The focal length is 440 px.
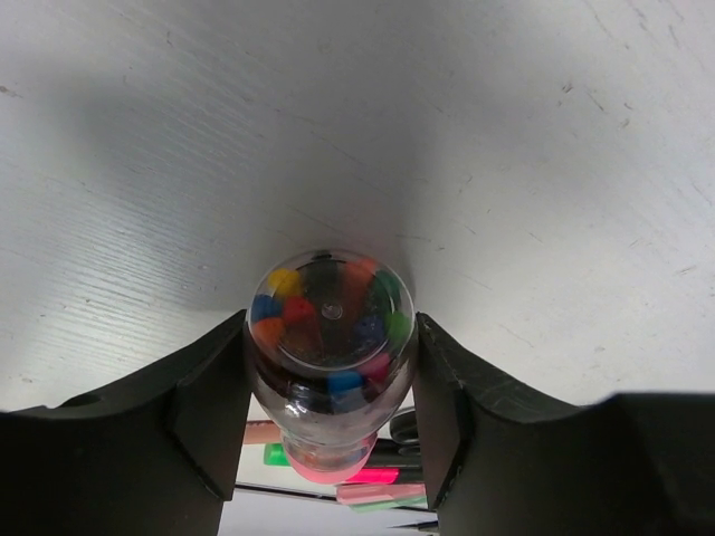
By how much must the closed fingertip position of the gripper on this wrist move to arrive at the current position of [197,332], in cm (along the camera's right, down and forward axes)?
(-5.4, 0.7, 2.0)

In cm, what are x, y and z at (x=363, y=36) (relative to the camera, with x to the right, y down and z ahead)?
(0.3, -4.5, 8.3)

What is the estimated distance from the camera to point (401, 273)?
0.14m

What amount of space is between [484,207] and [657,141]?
0.139ft

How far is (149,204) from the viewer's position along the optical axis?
117 mm

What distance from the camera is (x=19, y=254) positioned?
0.13 m

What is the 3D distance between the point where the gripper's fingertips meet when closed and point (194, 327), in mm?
57

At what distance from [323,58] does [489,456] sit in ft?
0.25

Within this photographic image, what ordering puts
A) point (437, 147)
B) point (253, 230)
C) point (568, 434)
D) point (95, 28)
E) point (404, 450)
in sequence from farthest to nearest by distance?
point (404, 450), point (253, 230), point (437, 147), point (95, 28), point (568, 434)

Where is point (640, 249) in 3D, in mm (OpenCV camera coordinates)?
(91, -7, 135)

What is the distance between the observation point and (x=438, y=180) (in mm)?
112

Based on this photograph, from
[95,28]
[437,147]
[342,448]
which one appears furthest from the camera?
[342,448]

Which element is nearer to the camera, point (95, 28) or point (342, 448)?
point (95, 28)

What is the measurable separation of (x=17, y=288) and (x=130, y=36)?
10.6 cm

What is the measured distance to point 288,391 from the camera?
0.11m

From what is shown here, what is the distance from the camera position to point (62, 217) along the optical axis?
4.70 inches

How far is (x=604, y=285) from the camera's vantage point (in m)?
0.15

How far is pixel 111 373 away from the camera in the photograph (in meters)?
0.20

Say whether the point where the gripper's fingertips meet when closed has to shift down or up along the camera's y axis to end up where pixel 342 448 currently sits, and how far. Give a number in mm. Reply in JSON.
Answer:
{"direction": "down", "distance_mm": 43}

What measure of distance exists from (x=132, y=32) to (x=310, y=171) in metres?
0.05

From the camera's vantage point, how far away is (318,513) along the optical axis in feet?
1.53

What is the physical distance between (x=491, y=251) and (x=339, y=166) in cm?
5.7

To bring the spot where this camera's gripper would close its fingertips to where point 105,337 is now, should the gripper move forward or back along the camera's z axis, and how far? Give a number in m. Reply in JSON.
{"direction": "forward", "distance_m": 0.023}

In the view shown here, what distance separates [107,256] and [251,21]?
0.09 meters

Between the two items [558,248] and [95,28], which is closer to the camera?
[95,28]

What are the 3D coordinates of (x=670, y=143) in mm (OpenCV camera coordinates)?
(77, -31, 104)

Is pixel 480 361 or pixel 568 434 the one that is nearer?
pixel 568 434
